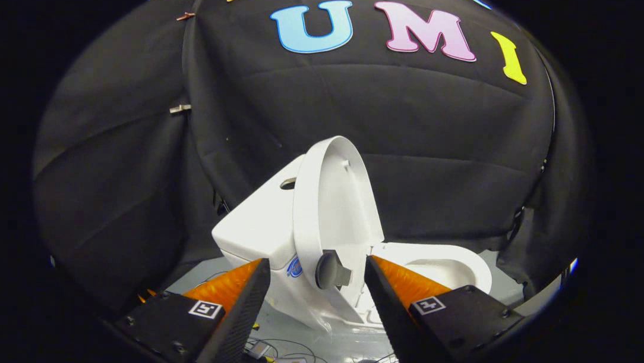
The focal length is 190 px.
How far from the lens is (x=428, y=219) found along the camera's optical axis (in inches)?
31.85

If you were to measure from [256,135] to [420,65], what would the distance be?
29.28 inches

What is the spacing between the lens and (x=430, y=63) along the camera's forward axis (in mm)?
454

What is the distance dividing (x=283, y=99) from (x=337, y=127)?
0.812ft

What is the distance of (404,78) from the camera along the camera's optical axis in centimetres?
52.0

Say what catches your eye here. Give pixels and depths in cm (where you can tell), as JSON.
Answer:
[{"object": "grey round knob-like fitting", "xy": [328, 270]}, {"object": "metal clip", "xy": [180, 108], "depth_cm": 65.0}, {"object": "tank", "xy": [256, 224]}]

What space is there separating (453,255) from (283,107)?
2.820 feet

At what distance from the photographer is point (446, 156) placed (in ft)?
2.08

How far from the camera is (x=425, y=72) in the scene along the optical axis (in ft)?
1.58

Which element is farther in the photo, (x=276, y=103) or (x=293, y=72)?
(x=276, y=103)

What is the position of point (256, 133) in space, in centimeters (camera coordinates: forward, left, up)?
(78.7, 28.9, 24.2)

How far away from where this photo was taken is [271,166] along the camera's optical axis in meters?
0.86

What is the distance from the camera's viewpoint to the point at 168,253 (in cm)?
72.0

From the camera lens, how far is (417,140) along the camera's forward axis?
2.087 feet

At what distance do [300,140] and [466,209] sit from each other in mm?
863

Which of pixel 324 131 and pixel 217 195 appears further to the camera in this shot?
pixel 217 195

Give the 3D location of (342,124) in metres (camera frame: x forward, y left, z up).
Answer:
(0.676, -0.076, 0.240)

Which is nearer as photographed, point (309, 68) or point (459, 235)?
point (309, 68)
